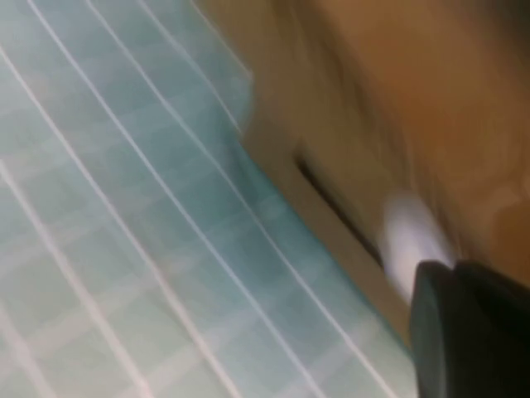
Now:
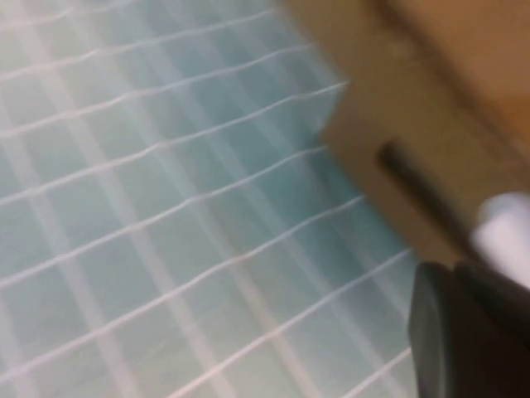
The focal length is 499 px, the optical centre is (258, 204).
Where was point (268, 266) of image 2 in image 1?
[194, 279]
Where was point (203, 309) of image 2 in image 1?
[127, 328]
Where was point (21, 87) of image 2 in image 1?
out of view
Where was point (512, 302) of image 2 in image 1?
on the gripper
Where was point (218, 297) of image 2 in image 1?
[142, 314]
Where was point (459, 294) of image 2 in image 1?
on the gripper
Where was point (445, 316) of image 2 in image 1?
on the gripper
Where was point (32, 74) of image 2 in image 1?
out of view
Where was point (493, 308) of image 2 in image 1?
on the gripper
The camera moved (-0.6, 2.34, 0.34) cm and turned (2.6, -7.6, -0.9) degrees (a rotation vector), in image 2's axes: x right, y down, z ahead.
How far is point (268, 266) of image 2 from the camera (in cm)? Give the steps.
Match in image 1: (194, 279)
Lens distortion: small
Without the rotation = (194, 279) rotated by (-2.6, 7.6, 0.9) degrees = (259, 301)
Shift in y = 301 − 266 = 35 px
Pixels from centre = 301 − 204 = 97 px
Depth = (focal length × move down − pixels from centre × move ahead) / shift = (499 × 2.34 − 97 × 0.34) / 35 = (1167.66 − 32.98) / 35 = 1134.68 / 35 = 32.4 cm
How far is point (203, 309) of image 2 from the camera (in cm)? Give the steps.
Match in image 1: (127, 328)
Lens distortion: small
Without the rotation = (127, 328) rotated by (-2.6, 7.6, 0.9) degrees = (193, 347)
Shift in y = 347 − 309 = 38 px
Pixels from centre = 347 − 204 = 143 px
Depth = (focal length × move down − pixels from centre × move ahead) / shift = (499 × 2.34 − 143 × 0.34) / 38 = (1167.66 − 48.62) / 38 = 1119.04 / 38 = 29.4 cm
